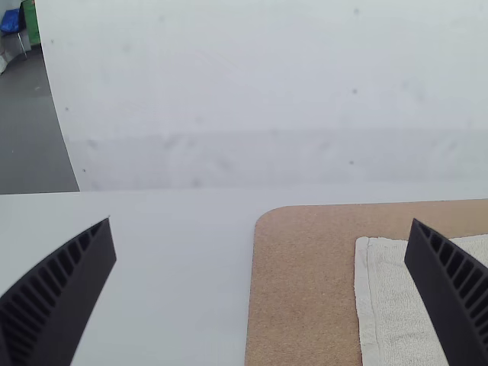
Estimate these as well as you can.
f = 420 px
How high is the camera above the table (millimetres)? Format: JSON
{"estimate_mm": 297}
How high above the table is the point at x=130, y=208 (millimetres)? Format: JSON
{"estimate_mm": 0}
